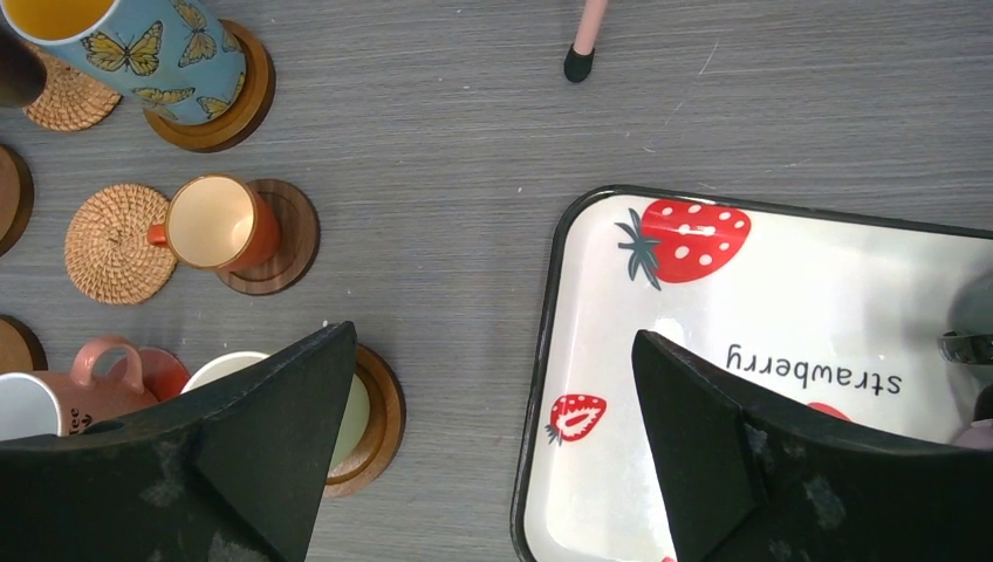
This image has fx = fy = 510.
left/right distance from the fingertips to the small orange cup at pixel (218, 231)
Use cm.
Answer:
left: 17.9
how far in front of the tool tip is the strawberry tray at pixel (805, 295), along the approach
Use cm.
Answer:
12.4
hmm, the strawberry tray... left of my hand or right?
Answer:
right
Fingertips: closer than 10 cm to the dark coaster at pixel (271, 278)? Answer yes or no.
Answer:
No
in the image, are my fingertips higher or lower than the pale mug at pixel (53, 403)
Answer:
Higher
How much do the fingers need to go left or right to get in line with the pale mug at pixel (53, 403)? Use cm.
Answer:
left: 27.1
